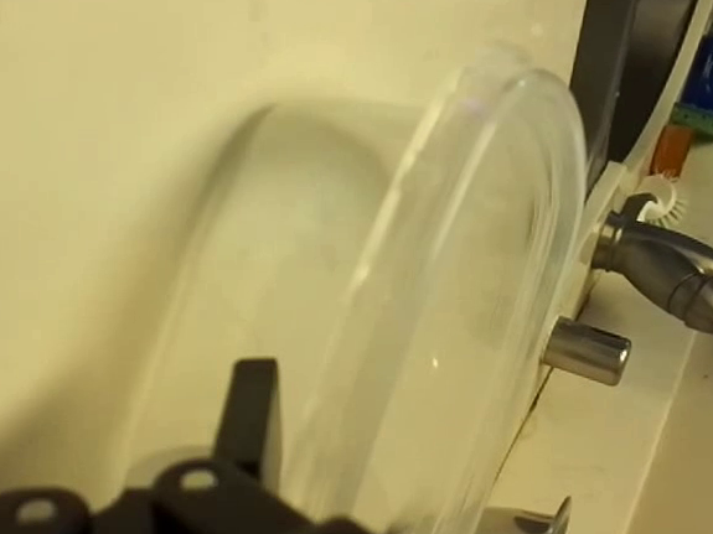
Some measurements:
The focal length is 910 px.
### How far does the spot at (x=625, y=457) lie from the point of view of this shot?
74.2 cm.

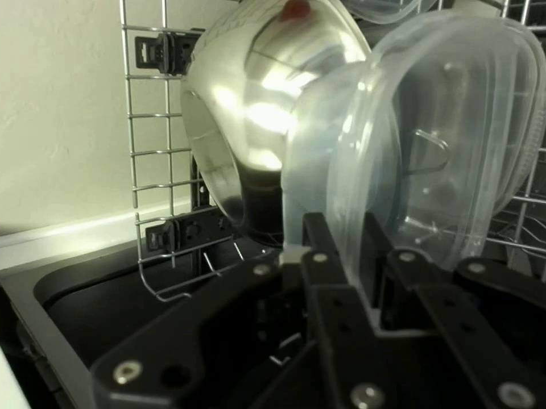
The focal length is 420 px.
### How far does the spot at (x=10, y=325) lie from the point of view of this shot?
38.1 cm.

